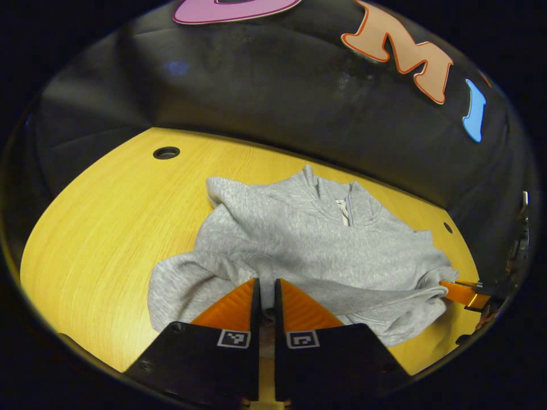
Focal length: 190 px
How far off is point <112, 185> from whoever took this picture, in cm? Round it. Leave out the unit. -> 19
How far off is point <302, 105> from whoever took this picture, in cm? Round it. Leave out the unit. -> 31
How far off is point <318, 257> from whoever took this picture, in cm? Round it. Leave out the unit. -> 18
